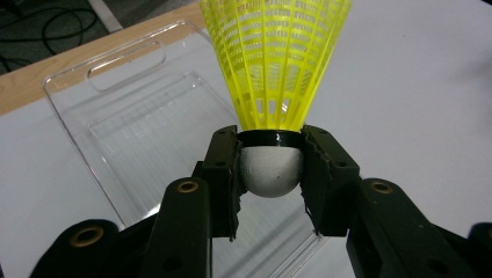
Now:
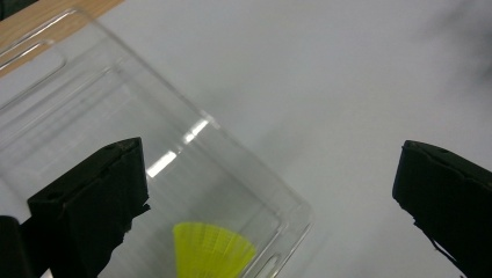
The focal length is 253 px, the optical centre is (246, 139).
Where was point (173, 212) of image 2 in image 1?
hidden
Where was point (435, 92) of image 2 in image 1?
[469, 125]
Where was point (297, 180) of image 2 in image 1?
hidden
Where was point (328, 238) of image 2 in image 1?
hidden
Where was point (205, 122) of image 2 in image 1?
hidden
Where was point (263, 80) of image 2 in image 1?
[314, 97]
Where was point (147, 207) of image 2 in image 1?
hidden
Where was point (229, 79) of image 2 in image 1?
hidden
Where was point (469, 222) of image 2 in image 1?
on the gripper
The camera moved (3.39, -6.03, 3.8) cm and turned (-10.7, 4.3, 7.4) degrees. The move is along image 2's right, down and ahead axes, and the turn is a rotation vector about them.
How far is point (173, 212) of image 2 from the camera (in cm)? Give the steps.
Match in image 1: hidden, so can't triangulate
Estimated depth ~ 23.1 cm
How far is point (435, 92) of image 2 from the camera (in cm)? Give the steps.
Match in image 1: (469, 125)
Lens distortion: small
With the camera's turn undone = (469, 125) rotated by (10.7, -4.3, -7.4) degrees = (438, 52)
Disparity in y = 52 - 92 = -40 px
Pixels from centre = 52 - 139 = -87 px
Depth = (focal length * move down - pixels from centre * move ahead) / disparity = (253 * (-6.03) - (-87) * 3.8) / (-40) = (-1525.59 - (-330.6)) / (-40) = -1194.99 / (-40) = 29.9 cm
